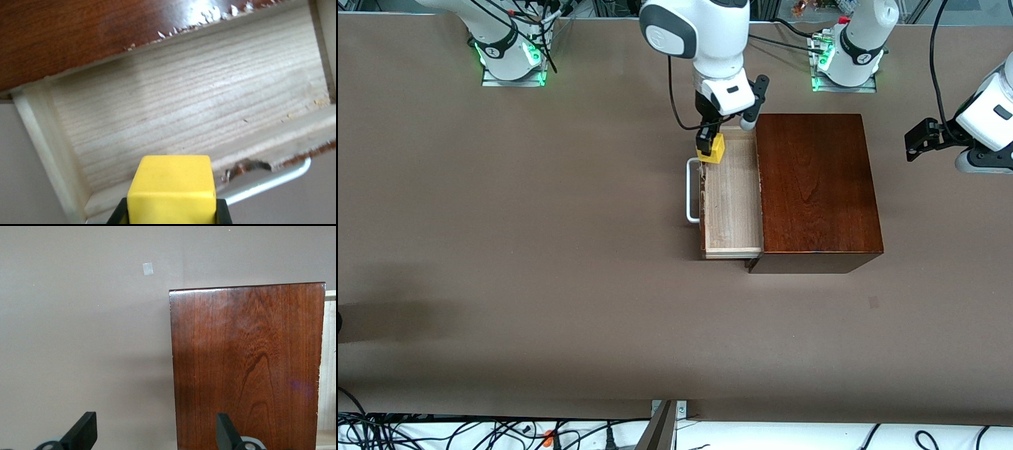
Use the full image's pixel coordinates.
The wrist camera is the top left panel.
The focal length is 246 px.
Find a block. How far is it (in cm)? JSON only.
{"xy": [171, 207], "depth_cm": 13.5}
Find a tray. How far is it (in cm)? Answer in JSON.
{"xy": [196, 102], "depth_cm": 26.6}
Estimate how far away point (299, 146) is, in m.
0.228
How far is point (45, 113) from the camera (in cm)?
21.7
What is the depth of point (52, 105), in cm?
23.7
